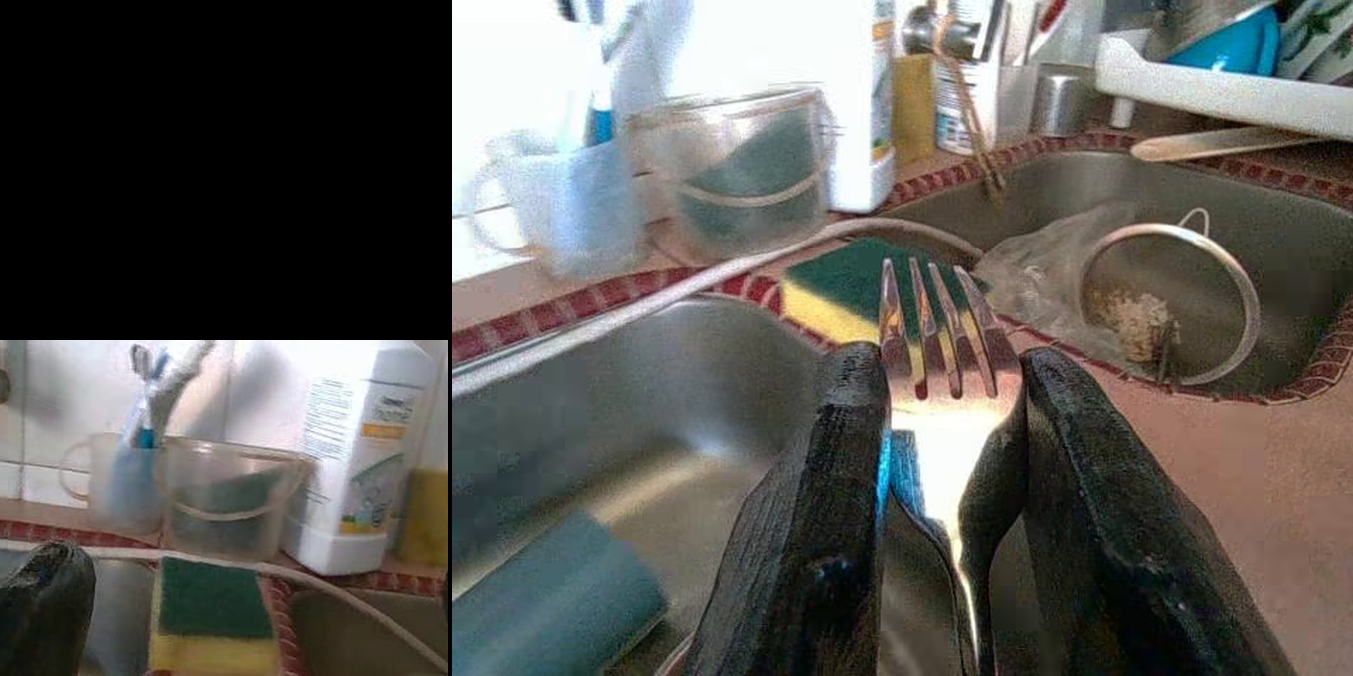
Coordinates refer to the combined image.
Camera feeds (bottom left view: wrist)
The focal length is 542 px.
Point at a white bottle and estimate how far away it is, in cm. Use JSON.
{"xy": [363, 437], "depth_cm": 41.4}
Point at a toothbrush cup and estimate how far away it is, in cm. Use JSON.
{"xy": [115, 478], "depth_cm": 46.2}
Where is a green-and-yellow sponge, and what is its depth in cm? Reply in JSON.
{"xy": [207, 614], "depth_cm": 31.0}
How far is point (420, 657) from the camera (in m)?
0.47
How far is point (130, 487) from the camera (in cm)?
46.5
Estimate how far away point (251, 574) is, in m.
0.36
